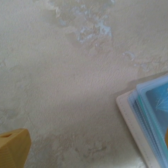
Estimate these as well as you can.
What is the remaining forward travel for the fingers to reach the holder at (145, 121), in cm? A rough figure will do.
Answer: approx. 4 centimeters
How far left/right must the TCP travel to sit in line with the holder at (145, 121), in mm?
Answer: 48 millimeters right
